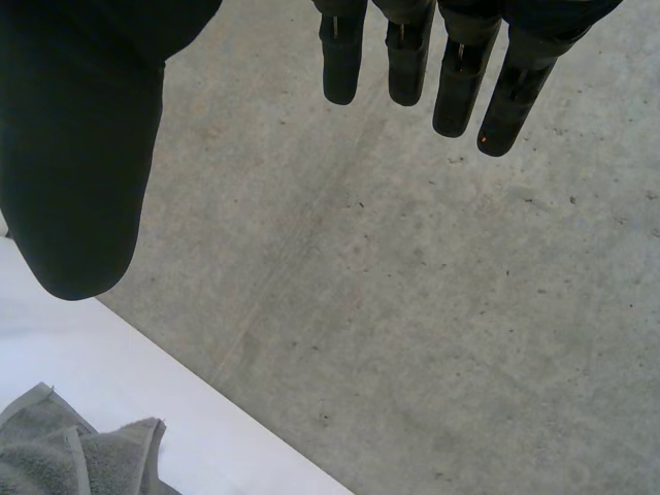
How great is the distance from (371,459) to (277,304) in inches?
12.00

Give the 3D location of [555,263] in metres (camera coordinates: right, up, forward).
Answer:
(0.359, -0.030, 0.634)

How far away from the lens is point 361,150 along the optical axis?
0.722 meters

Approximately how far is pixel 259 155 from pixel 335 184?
159mm

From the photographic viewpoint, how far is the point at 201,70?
81.0 cm

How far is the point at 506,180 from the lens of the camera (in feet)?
2.168

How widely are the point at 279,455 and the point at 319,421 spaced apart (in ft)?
0.275

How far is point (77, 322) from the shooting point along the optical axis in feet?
2.307

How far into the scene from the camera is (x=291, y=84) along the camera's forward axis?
763mm

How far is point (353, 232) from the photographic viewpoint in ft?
2.339

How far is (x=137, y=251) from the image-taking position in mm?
808

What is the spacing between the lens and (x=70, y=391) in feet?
1.786

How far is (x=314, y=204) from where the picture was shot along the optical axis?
0.734 meters

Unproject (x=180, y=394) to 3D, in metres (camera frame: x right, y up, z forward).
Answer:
(-0.242, -0.251, 0.674)

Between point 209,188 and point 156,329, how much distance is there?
29.3 centimetres

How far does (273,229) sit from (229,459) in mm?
379

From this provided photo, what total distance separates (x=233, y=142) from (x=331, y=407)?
51.8 cm

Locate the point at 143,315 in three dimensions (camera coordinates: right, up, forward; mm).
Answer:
(-358, -139, 794)
